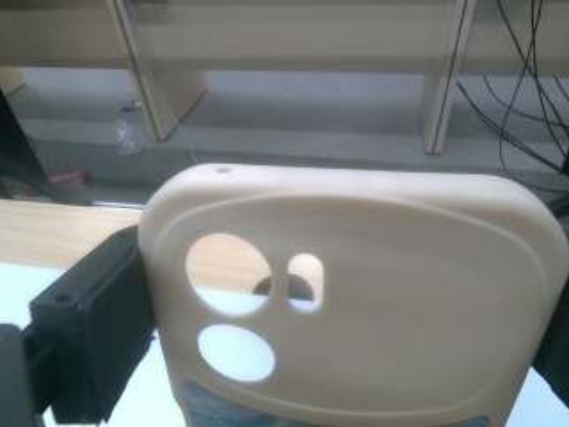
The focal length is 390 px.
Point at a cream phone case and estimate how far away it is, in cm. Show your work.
Position in the image: (376, 303)
Edge pixels: (153, 295), (559, 295)
Size in the image = 559 - 153 = 406 px
Actual size ≈ 8.2 cm
Depth = focal length × actual size / size in the image = 390 × 8.2 / 406 = 7.9 cm
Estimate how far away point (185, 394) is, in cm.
9.5
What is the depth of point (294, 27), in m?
1.34
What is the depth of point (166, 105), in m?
1.71
